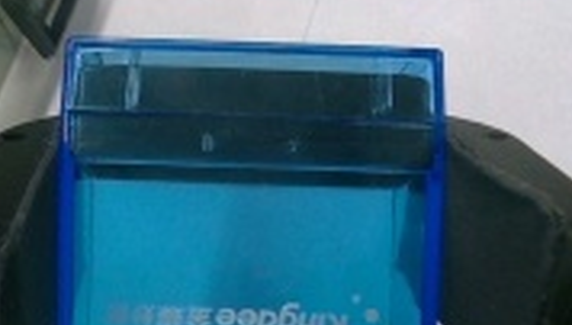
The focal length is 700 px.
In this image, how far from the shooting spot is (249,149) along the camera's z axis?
8.5 cm

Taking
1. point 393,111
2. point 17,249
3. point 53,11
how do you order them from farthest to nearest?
point 53,11 → point 393,111 → point 17,249

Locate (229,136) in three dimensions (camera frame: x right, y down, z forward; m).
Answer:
(-0.007, -0.003, 0.085)

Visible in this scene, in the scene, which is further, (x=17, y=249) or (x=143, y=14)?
(x=143, y=14)

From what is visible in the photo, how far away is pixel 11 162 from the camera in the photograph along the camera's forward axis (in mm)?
81

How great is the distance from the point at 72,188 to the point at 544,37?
0.15 m

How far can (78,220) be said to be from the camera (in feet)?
0.27

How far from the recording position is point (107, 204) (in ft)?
0.27

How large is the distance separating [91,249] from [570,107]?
140 millimetres

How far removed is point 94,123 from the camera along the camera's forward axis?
84mm

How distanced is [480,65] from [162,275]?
12.8 cm

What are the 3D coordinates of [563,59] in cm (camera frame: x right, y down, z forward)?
(6.9, -2.5, 18.9)

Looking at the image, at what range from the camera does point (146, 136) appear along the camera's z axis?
3.30 inches

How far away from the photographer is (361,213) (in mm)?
87

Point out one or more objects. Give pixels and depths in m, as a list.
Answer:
- translucent blue case [249,271]: 0.083 m

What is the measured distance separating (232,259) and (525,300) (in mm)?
33

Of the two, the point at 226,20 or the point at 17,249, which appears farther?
the point at 226,20

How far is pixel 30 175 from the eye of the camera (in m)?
0.08
